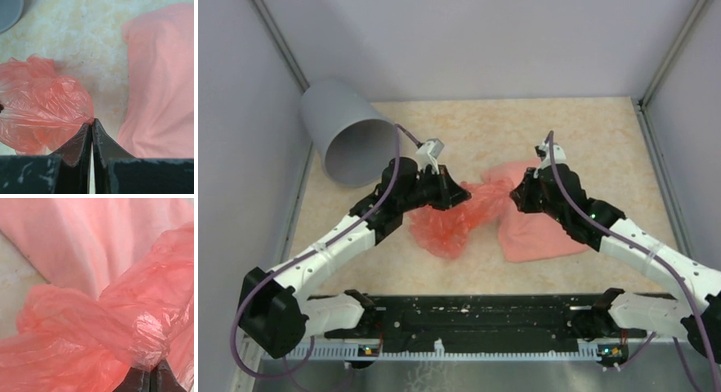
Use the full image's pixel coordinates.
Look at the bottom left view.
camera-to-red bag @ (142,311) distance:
15 cm
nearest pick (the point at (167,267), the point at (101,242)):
The point at (167,267)
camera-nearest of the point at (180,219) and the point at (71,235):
The point at (71,235)
